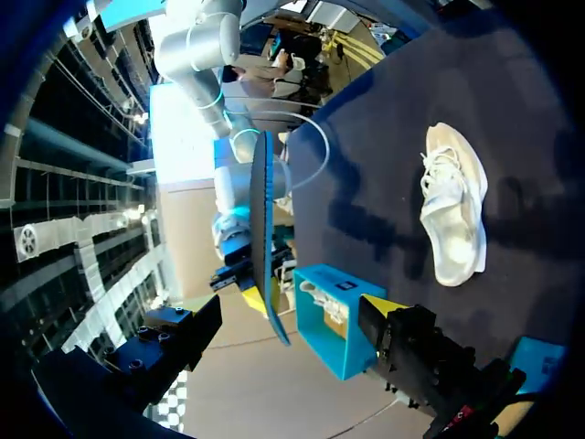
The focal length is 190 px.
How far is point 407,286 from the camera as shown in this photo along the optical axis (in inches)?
15.87

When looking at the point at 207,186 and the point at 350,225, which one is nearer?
the point at 350,225

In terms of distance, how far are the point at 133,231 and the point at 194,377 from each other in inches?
215.23

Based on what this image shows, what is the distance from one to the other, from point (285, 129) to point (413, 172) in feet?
6.90

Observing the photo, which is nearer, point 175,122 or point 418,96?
point 418,96

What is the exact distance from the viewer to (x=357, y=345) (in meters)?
0.44

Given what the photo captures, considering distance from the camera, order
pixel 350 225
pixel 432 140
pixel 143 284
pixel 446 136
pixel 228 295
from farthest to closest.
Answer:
pixel 143 284 → pixel 228 295 → pixel 350 225 → pixel 432 140 → pixel 446 136

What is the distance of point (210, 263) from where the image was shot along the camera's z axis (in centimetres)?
238.4

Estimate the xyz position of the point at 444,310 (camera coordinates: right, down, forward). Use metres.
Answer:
(0.338, 0.189, 0.292)

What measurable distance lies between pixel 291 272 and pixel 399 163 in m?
1.57

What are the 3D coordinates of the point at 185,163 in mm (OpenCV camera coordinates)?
(-1049, -608, 1658)

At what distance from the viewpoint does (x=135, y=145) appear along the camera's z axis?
4.28 meters

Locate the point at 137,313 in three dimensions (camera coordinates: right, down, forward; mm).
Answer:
(-4713, 2741, 4093)

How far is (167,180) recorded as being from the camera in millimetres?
1687

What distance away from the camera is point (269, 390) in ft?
4.52

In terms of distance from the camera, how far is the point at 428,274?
0.34 m

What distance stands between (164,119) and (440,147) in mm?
1939

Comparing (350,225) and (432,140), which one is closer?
(432,140)

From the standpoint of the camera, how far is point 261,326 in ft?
7.64

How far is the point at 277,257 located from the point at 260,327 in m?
2.44

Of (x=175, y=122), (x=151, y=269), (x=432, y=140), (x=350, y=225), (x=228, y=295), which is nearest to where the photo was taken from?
(x=432, y=140)

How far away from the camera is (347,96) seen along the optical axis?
1.695 feet

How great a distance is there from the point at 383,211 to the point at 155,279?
23.950ft
